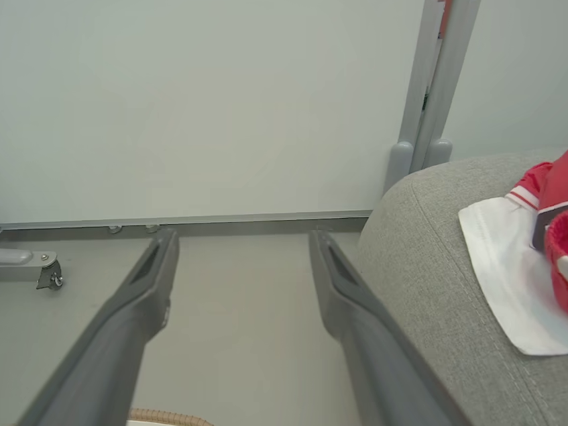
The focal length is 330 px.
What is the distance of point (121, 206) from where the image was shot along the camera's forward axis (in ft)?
2.213

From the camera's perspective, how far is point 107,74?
1.708 ft

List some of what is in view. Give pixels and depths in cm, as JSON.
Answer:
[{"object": "seat", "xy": [446, 268], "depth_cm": 28.9}]

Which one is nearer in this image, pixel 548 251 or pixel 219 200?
pixel 548 251

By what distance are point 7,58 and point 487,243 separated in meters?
0.717

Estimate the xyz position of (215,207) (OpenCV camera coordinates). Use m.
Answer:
(-0.145, -0.012, 0.690)

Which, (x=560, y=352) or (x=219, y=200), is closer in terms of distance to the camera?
(x=560, y=352)

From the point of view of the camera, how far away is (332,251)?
0.336ft

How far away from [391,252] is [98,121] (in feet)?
1.768

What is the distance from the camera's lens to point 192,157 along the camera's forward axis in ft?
2.037

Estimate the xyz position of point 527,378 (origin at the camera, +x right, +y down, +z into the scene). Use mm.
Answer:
(143, 97, 212)

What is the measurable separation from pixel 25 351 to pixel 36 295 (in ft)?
0.466

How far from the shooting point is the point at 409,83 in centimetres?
57.1

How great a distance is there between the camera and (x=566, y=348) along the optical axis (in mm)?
212

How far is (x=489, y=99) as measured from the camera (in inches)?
23.32

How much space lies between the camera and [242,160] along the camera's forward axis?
631 millimetres

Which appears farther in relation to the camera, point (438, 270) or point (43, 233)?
point (43, 233)

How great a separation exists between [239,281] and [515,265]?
49.4cm
